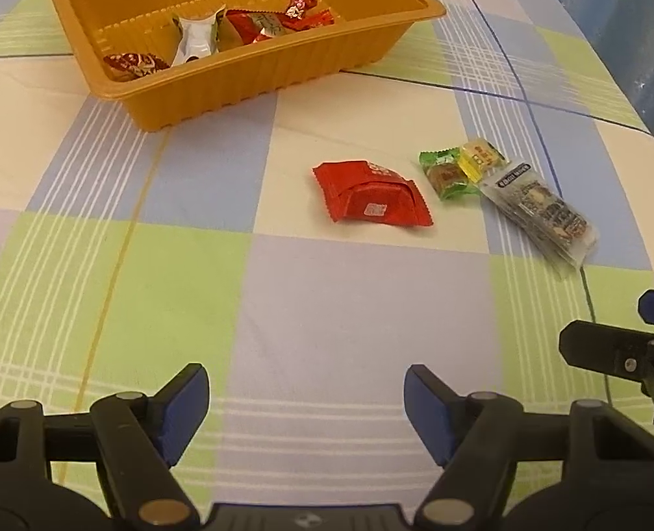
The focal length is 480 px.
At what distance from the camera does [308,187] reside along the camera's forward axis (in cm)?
30.4

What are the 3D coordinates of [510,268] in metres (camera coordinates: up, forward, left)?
(-0.002, 0.293, -0.116)

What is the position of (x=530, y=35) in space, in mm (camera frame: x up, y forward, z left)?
(264, 481, -238)

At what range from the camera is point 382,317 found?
0.26 m

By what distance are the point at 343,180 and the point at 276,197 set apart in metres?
0.04

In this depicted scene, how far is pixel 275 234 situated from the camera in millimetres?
281

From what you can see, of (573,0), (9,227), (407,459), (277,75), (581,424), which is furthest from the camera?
(573,0)

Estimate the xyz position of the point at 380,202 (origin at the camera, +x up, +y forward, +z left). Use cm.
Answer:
(3.7, 28.3, -3.1)

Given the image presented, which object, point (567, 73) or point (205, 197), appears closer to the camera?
point (205, 197)

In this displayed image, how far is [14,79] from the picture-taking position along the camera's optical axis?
1.074 feet

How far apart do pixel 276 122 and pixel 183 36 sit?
4.13 inches

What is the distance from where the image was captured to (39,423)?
0.08 metres

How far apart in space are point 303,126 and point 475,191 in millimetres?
129

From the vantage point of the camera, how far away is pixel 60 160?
28.8 centimetres

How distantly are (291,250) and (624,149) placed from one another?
339 millimetres

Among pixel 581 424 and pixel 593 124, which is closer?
pixel 581 424

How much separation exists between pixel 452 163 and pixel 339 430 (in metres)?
0.19

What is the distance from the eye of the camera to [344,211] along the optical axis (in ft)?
0.90

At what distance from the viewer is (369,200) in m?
0.28

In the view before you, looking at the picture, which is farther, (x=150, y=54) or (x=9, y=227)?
(x=150, y=54)

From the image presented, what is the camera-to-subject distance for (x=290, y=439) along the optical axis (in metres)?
0.22

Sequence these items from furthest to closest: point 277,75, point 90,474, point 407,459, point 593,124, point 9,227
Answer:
1. point 593,124
2. point 277,75
3. point 9,227
4. point 407,459
5. point 90,474
